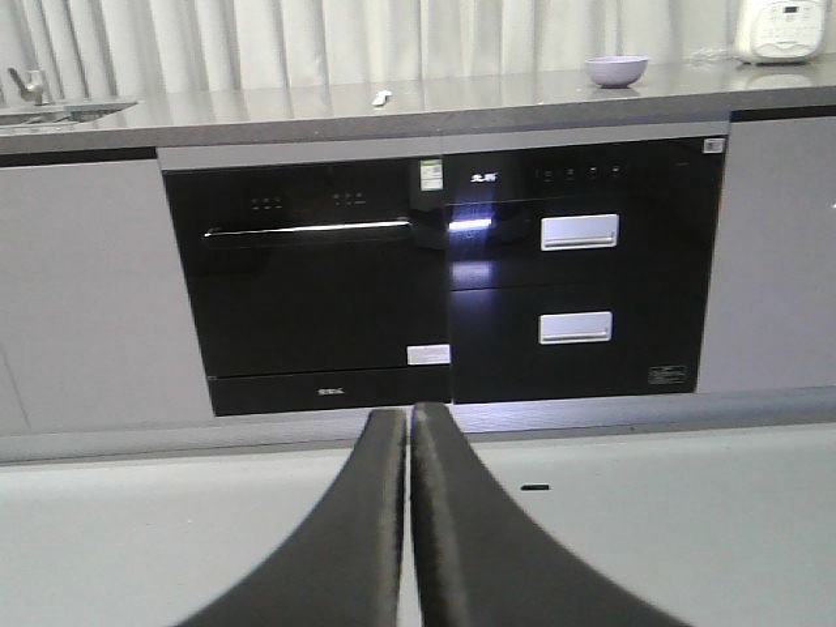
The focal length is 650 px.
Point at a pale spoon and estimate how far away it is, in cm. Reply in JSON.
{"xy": [383, 97], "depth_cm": 147.1}
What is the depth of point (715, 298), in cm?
147.1
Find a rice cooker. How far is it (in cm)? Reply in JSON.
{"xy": [784, 30], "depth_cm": 157.2}
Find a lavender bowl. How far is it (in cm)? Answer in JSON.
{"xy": [618, 71], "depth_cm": 137.5}
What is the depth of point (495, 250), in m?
1.439
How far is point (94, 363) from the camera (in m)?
1.511
